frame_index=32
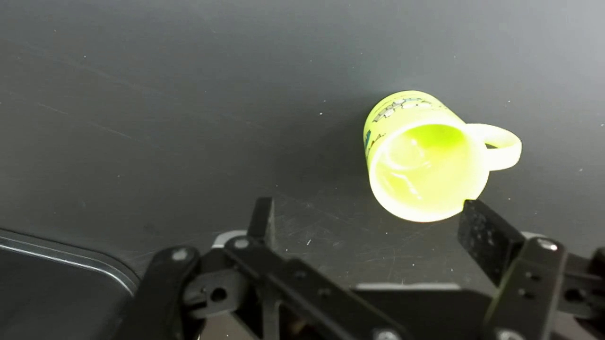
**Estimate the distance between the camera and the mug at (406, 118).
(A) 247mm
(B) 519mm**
(A)

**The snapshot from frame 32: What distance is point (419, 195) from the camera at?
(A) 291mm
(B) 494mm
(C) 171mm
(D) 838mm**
(A)

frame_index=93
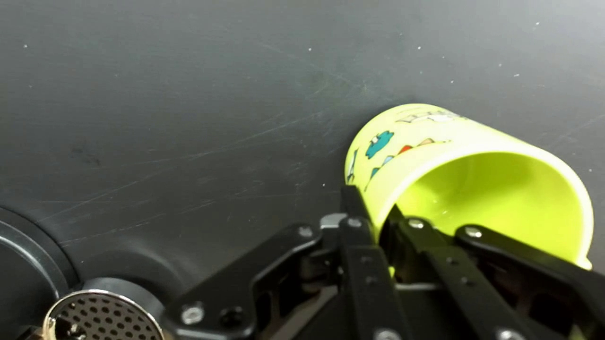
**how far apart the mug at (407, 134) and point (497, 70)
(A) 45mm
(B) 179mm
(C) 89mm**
(C)

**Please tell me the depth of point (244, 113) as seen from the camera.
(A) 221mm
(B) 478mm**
(A)

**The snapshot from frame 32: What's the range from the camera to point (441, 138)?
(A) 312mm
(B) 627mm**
(A)

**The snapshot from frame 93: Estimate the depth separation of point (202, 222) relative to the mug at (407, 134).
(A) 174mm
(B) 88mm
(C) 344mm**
(B)

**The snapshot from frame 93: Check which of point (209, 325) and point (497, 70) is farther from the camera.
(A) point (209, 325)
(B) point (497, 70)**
(B)

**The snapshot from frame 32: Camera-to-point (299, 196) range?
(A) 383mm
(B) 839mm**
(A)

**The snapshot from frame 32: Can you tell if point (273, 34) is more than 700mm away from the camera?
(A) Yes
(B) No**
(B)

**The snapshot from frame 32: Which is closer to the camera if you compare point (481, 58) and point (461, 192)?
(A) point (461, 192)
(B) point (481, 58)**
(A)

